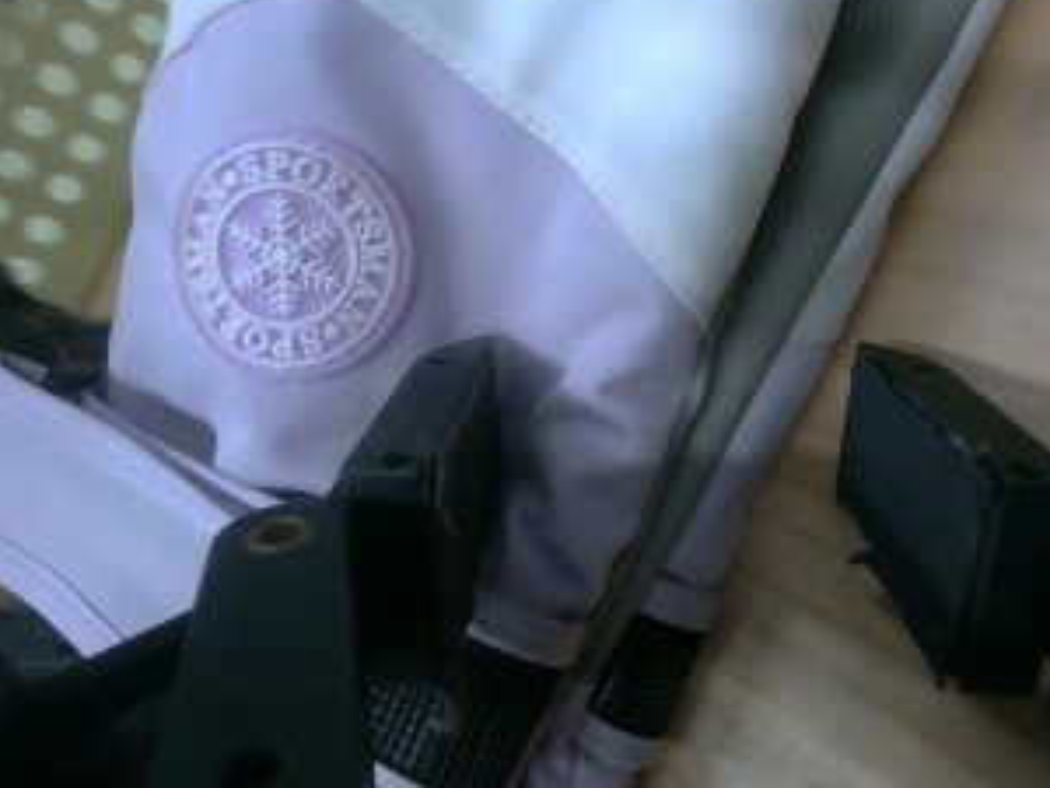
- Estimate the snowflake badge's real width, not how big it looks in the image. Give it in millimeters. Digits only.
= 30
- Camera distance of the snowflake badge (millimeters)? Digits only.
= 94
